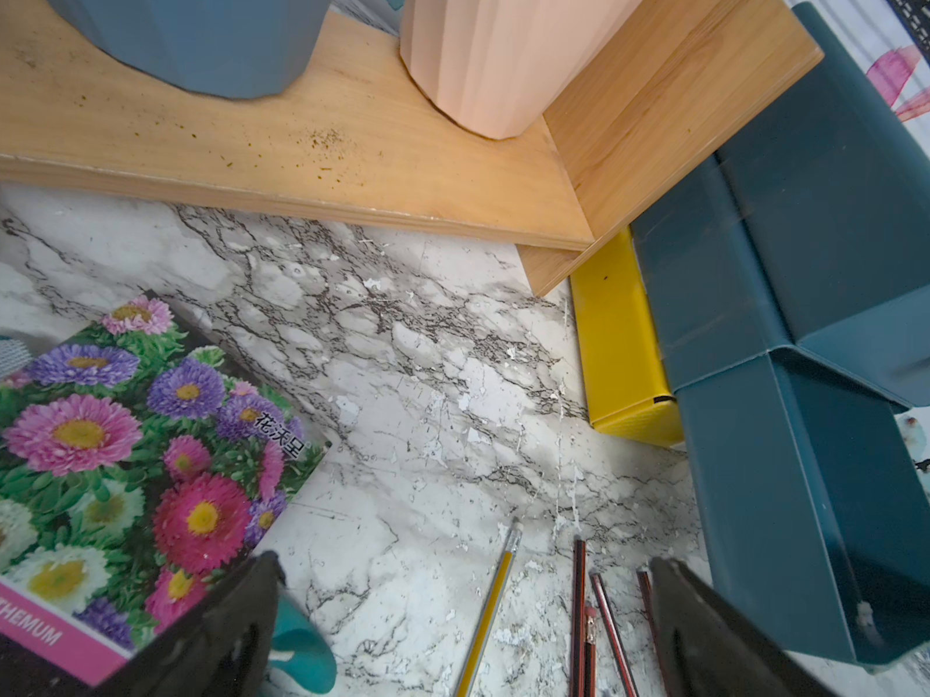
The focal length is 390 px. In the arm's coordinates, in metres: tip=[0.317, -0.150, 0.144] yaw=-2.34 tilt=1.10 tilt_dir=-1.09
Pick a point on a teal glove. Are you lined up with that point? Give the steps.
Teal glove: at (303, 651)
Going straight down, the gripper lands at: (324, 591)
Error right in the picture ≈ -0.009 m
Error up in the picture ≈ -0.021 m
Picture right, in the arm's axes = (cos(yaw), sin(yaw)) = (cos(-2.34), sin(-2.34)) = (-0.696, -0.718)
Picture up, in the arm's axes = (-sin(yaw), cos(yaw)) = (0.718, -0.696)
Move = error right × picture right + error up × picture up = -0.009 × (-0.696, -0.718) + (-0.021) × (0.718, -0.696) = (-0.009, 0.021) m
Target = tip + move = (0.317, -0.150) + (-0.009, 0.021) = (0.308, -0.129) m
Length of the move = √((-0.009)² + 0.021²) = 0.023 m
Lined up (within 0.02 m)? 0.023 ≥ 0.02, so no
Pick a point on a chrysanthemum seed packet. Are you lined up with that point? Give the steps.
Chrysanthemum seed packet: at (80, 458)
Going straight down, the gripper lands at: (324, 591)
Error right in the picture ≈ -0.105 m
Error up in the picture ≈ 0.041 m
Picture right, in the arm's axes = (cos(yaw), sin(yaw)) = (cos(-2.34), sin(-2.34)) = (-0.696, -0.718)
Picture up, in the arm's axes = (-sin(yaw), cos(yaw)) = (0.718, -0.696)
Move = error right × picture right + error up × picture up = -0.105 × (-0.696, -0.718) + 0.041 × (0.718, -0.696) = (0.103, 0.047) m
Target = tip + move = (0.317, -0.150) + (0.103, 0.047) = (0.420, -0.103) m
Length of the move = √(0.103² + 0.047²) = 0.113 m
Lined up (within 0.02 m)? 0.113 ≥ 0.02, so no
